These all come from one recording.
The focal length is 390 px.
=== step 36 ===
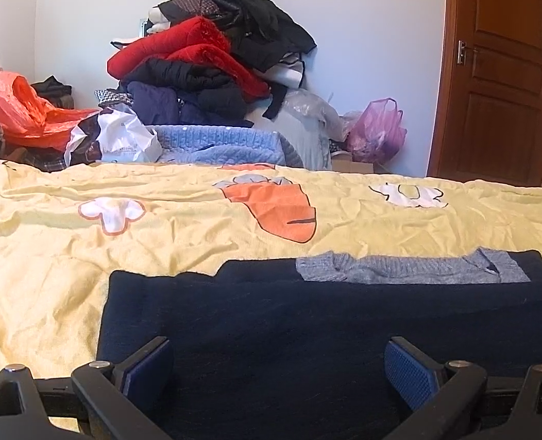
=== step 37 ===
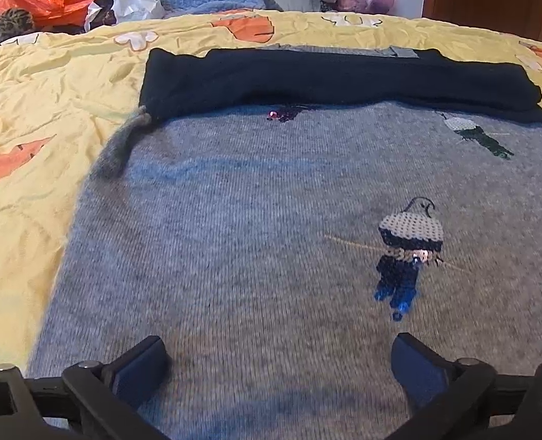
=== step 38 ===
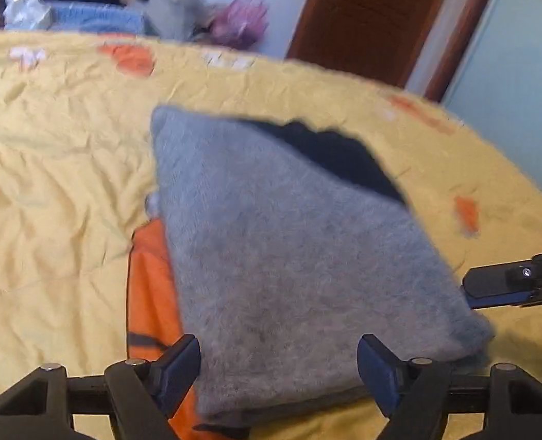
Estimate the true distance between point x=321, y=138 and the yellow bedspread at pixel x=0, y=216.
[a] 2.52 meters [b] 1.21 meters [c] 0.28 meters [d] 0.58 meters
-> c
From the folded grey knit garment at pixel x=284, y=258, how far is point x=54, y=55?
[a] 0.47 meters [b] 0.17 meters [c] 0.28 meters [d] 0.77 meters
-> a
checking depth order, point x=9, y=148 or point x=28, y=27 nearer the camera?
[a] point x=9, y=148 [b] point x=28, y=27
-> a
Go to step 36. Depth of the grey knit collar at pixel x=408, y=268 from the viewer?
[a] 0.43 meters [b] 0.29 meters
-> b
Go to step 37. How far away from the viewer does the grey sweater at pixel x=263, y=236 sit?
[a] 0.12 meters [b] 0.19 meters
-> b
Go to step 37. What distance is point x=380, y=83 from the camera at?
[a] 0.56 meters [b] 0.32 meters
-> b
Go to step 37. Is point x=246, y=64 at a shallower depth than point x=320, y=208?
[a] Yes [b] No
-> b
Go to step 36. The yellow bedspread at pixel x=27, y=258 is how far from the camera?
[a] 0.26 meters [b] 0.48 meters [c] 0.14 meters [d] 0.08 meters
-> a
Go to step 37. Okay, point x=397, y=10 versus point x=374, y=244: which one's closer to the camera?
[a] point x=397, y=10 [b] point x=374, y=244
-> b
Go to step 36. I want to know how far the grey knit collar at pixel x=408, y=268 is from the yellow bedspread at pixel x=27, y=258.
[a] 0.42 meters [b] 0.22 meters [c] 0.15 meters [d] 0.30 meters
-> d
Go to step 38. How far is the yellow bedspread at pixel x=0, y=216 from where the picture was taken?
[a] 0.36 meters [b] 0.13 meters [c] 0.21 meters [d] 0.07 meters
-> c
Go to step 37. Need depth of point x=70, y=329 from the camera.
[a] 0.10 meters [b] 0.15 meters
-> b
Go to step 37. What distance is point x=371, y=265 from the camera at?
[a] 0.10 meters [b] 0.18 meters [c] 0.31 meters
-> b
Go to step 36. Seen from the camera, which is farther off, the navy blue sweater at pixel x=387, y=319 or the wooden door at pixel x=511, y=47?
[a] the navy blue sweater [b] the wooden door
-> b
